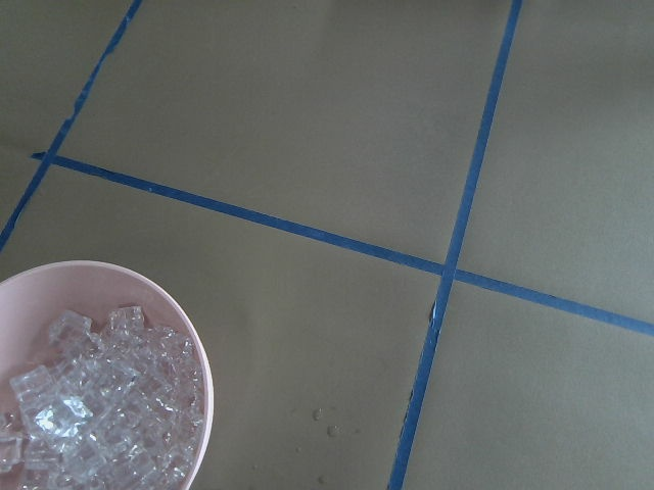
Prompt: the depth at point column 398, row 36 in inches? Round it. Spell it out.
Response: twenty inches

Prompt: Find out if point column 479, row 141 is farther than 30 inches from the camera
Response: no

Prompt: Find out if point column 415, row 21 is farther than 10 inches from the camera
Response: yes

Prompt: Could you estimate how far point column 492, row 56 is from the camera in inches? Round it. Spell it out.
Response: nineteen inches

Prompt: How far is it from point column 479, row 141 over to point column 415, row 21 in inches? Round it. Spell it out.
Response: six inches

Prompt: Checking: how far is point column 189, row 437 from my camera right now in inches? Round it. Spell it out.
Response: fourteen inches

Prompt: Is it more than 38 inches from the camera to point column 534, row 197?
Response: no

